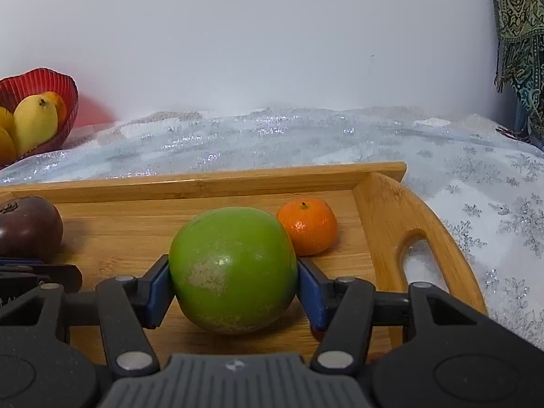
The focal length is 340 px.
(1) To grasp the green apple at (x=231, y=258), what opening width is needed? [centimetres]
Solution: About 4.6 centimetres.
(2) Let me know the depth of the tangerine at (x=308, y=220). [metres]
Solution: About 0.188 metres.
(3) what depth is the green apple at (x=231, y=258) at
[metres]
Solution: About 0.114 metres.
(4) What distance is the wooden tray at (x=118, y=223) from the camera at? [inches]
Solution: About 9.9 inches.
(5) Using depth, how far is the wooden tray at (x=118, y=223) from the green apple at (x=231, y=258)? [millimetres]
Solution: About 164 millimetres.
